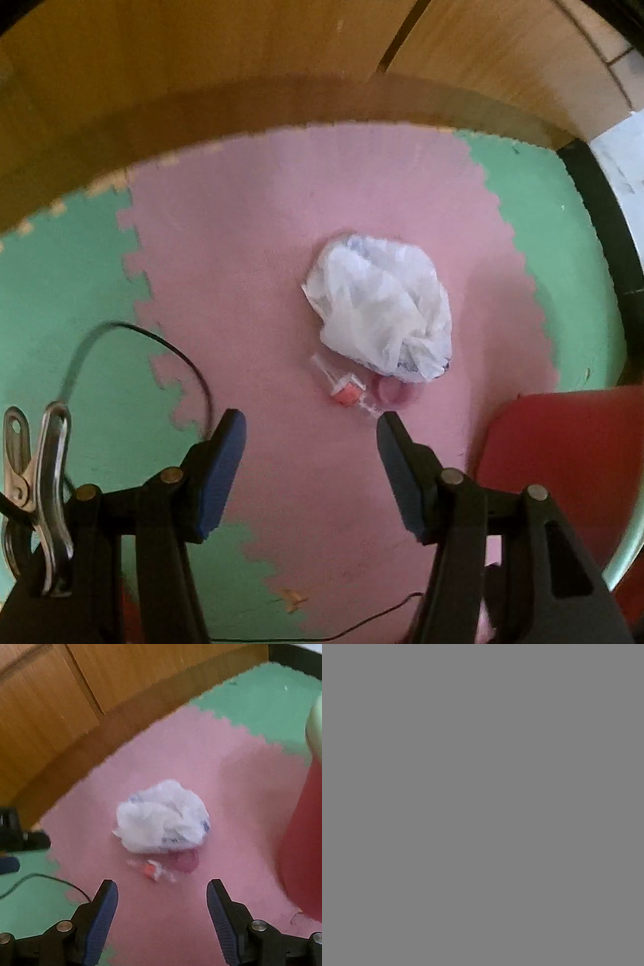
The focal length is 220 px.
Camera distance of the spot at pixel (185, 910)?
Looks like 12.0 inches.
Between the spot at pixel (58, 910) and the spot at pixel (88, 806), which is further from where the shot was taken?
The spot at pixel (88, 806) is deeper.
Tell me the distance from the viewpoint to the spot at pixel (142, 836).
Estimated at 13.5 inches.
